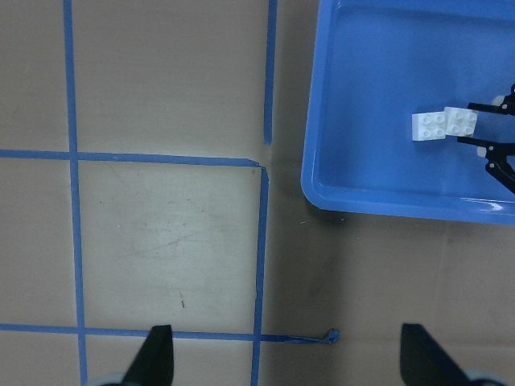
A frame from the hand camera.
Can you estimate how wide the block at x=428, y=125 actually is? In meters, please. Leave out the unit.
0.036
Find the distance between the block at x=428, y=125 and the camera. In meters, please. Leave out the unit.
0.437
